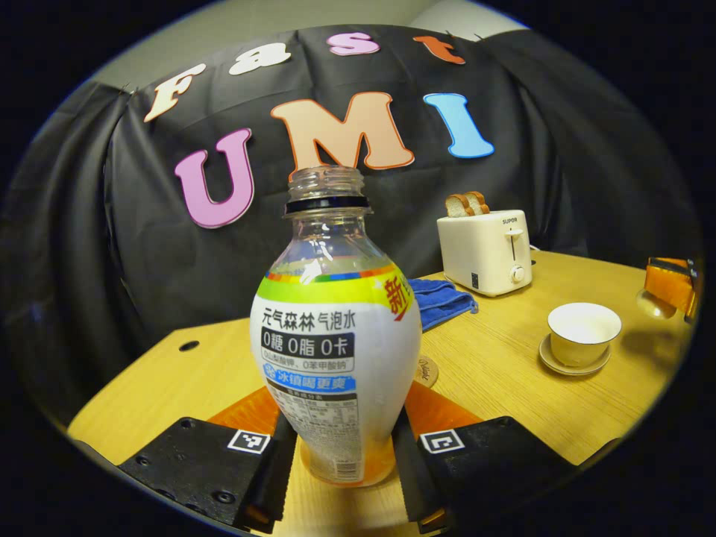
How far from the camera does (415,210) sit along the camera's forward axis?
636 mm

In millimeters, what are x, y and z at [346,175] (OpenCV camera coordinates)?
(-4, -37, 78)

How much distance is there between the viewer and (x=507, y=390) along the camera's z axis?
6.53 inches

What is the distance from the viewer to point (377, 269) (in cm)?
7.2

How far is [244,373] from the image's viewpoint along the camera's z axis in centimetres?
29.6

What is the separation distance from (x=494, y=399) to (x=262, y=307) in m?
0.219

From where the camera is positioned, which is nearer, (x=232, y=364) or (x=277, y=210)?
(x=232, y=364)

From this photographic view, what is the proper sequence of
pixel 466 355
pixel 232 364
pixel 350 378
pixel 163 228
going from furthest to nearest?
1. pixel 163 228
2. pixel 232 364
3. pixel 466 355
4. pixel 350 378

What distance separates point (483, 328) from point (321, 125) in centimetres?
64.9

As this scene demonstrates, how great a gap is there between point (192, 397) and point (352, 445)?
0.299 metres

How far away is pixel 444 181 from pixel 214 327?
788mm

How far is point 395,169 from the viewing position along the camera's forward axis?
23.47 inches

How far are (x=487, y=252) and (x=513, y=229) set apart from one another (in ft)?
0.226

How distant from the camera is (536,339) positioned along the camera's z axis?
0.224 metres

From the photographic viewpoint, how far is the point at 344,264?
6.9cm

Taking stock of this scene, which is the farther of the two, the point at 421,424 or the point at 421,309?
the point at 421,309

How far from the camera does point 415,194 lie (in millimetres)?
624

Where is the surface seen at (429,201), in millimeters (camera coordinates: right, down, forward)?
(206, -218, 635)

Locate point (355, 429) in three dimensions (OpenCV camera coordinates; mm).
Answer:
(0, 68, 71)

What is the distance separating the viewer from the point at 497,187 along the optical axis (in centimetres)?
59.5

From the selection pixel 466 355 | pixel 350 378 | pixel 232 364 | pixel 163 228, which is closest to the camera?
pixel 350 378

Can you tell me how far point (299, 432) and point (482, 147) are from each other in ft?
2.663

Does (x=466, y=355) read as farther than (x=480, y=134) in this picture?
No
